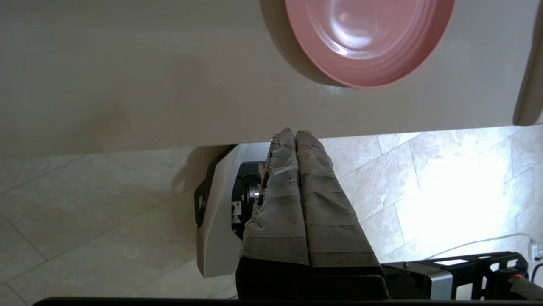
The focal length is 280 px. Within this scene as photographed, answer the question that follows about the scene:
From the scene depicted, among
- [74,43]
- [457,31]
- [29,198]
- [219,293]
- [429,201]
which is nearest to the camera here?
[74,43]

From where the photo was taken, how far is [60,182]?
1067mm

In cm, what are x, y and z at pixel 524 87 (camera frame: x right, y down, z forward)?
(35.6, -9.6, 39.2)

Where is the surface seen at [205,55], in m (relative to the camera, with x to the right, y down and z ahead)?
(-0.066, -0.096, 0.265)

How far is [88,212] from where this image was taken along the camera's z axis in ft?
3.705

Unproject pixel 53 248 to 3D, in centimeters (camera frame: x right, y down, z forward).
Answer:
(-92.5, 39.1, 113.7)

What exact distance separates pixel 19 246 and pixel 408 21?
1.513 m

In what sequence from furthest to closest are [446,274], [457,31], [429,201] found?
[429,201], [446,274], [457,31]

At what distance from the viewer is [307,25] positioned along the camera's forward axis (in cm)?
28.0

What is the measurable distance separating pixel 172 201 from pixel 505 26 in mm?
1197

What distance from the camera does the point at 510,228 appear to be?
6.728 ft

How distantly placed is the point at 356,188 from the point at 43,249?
1.477m

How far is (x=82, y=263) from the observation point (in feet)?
3.903

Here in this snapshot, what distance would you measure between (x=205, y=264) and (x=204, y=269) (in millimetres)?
27

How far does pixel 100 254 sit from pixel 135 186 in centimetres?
36.0

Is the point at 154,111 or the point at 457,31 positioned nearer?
the point at 154,111

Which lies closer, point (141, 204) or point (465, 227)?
point (141, 204)

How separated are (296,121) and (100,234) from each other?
47.82 inches

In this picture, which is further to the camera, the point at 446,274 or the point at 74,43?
the point at 446,274

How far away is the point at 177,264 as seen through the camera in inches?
52.02

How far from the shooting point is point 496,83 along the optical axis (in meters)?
0.386

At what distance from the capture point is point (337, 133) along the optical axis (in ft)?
1.095

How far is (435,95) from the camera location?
36.2 centimetres
